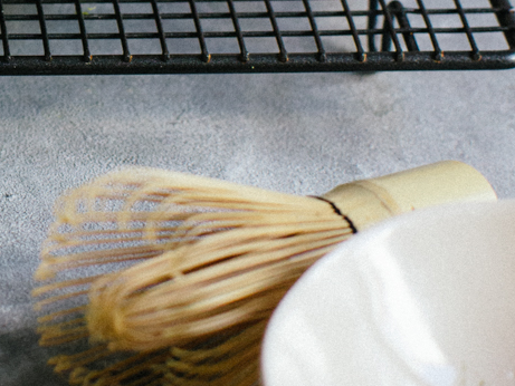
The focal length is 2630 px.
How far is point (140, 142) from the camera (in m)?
0.764
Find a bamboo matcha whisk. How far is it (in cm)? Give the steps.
Location: (194, 282)
Endpoints: (49, 351), (465, 162)
Size in pixels = sqrt((465 - 49)**2 + (351 - 162)**2) = 457 px
Real size ~ 11.6 cm
Depth = focal length * real size / size in pixels = 2630 * 11.6 / 457 = 66.8 cm
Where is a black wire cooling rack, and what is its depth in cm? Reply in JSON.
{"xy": [124, 2], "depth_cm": 80.3}
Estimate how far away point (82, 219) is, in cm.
68.3
